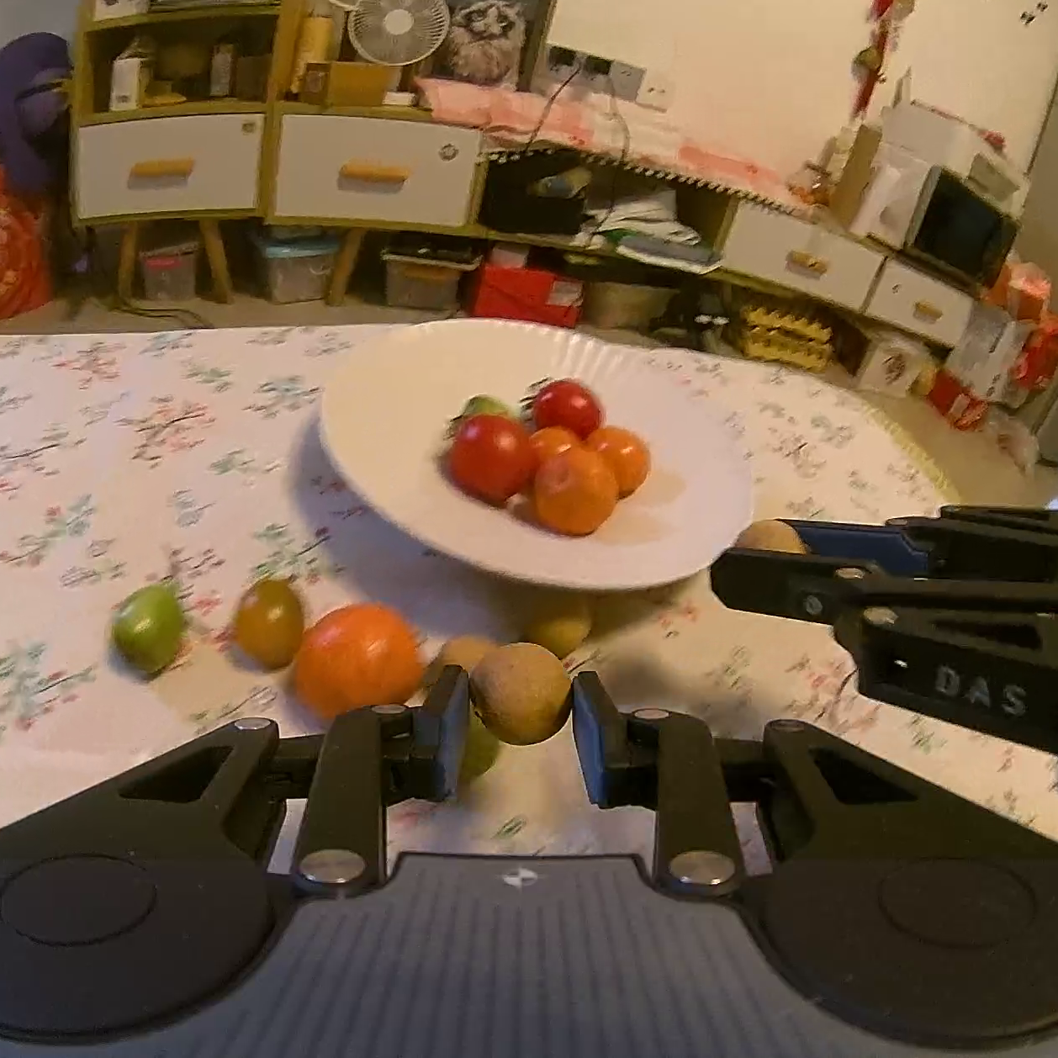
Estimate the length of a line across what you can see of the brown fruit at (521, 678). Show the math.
Real size ~ 2.5 cm
Endpoints: (521, 643), (521, 745)
Size in the image = 745 - 643 = 102 px
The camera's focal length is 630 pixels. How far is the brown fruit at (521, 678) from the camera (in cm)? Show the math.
Depth = focal length * real size / size in the image = 630 * 2.5 / 102 = 15.4 cm
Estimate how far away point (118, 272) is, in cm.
99.8
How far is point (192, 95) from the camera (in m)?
0.837
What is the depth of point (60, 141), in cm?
75.4
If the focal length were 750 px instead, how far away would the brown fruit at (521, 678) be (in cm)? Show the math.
Depth = focal length * real size / size in the image = 750 * 2.5 / 102 = 18.4 cm
